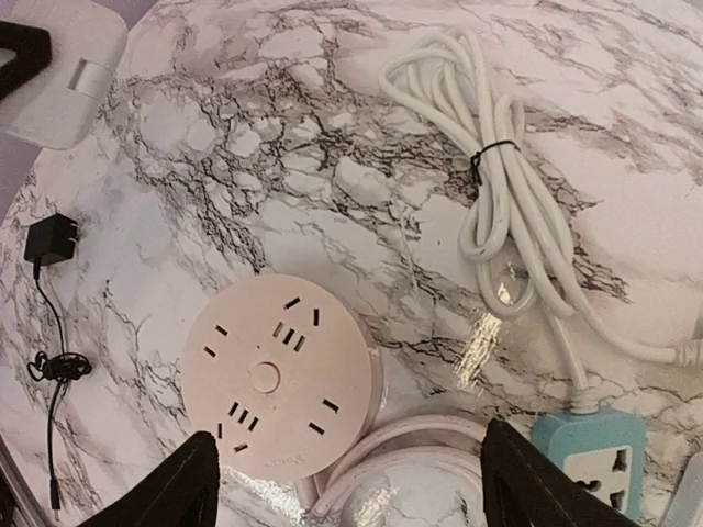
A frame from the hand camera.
| line length the surface at [391, 47] to the surface at [67, 141] | 21.7 centimeters |
| farther from lens, the surface at [130, 194] or the surface at [333, 440] | The surface at [130, 194] |
| nearer to lens (the surface at [168, 343] / the surface at [67, 141]) | The surface at [67, 141] |
| the surface at [391, 47] distance from viewpoint | 24.2 centimeters |
